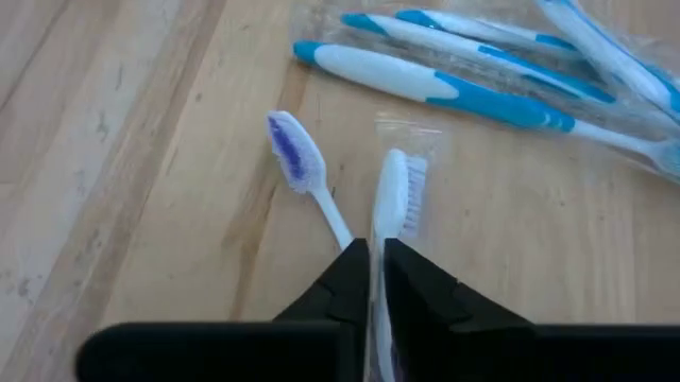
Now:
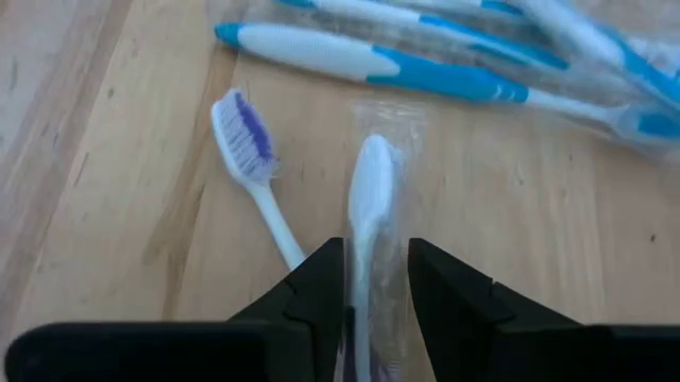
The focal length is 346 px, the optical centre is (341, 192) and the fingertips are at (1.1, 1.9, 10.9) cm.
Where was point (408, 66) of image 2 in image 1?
[466, 91]
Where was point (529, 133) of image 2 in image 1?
[574, 160]
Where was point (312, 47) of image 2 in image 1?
[380, 68]
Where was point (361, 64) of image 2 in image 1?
[423, 87]
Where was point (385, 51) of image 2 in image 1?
[445, 77]
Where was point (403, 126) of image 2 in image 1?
[453, 146]
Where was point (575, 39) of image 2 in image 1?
[624, 77]
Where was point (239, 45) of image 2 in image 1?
[314, 61]
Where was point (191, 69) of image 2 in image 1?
[269, 80]
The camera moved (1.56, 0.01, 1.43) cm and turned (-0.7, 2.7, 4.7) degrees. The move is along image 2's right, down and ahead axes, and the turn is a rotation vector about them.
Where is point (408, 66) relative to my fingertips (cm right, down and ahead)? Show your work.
Match in image 1: (466, 91)
Lens distortion: small
Without the rotation = (466, 91) rotated by (0.7, -2.7, -4.7) degrees = (440, 79)
Parallax in x = 440 − 408 = 32 px
Pixels from centre = 440 − 341 = 99 px
Depth = (focal length × move right − pixels from centre × move ahead) ÷ parallax = (346 × 1.56 − 99 × 1.43) ÷ 32 = (539.76 − 141.57) ÷ 32 = 398.19 ÷ 32 = 12.4 cm
Right of the camera = (x − centre x) × depth ÷ focal length = (408 − 341) × 12.4 ÷ 346 = 2.4 cm
Down from the camera = (y − centre y) × depth ÷ focal length = (66 − 192) × 12.4 ÷ 346 = -4.5 cm
From the fingertips = (right, down, depth) − fingertips = (2.4, -4.5, 12.4) − (1.1, 1.9, 10.9) = (1.3, -6.4, 1.5) cm
Is that point where the fingertips would close? no
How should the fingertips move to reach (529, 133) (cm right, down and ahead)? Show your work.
Match in image 1: (574, 160)
Lens distortion: small
Without the rotation = (574, 160) rotated by (0.7, -2.7, -4.7) degrees = (548, 139)
Parallax in x = 548 − 529 = 19 px
Pixels from centre = 548 − 341 = 207 px
Depth = (focal length × move right − pixels from centre × move ahead) ÷ parallax = (346 × 1.56 − 207 × 1.43) ÷ 19 = (539.76 − 296.01) ÷ 19 = 243.75 ÷ 19 = 12.8 cm
Right of the camera = (x − centre x) × depth ÷ focal length = (529 − 341) × 12.8 ÷ 346 = 7.0 cm
Down from the camera = (y − centre y) × depth ÷ focal length = (133 − 192) × 12.8 ÷ 346 = -2.2 cm
From the fingertips = (right, down, depth) − fingertips = (7.0, -2.2, 12.8) − (1.1, 1.9, 10.9) = (5.9, -4.1, 1.9) cm
Is that point where the fingertips would close? no
